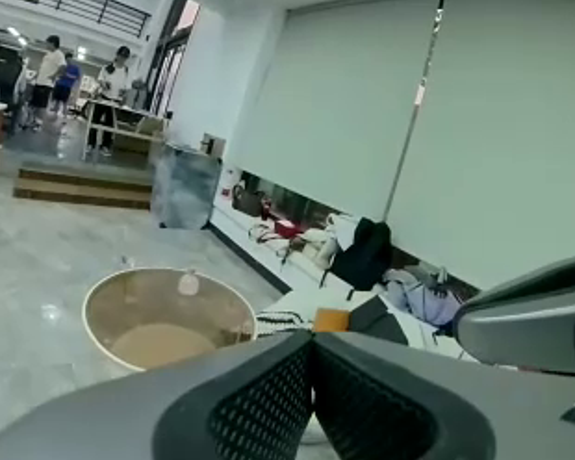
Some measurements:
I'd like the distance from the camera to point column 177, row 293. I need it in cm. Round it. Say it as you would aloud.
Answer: One hundred twenty-one centimetres
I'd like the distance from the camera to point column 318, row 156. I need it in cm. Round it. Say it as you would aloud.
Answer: Two hundred twenty-four centimetres
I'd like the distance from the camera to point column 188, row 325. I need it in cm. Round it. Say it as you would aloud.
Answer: One hundred twenty-three centimetres
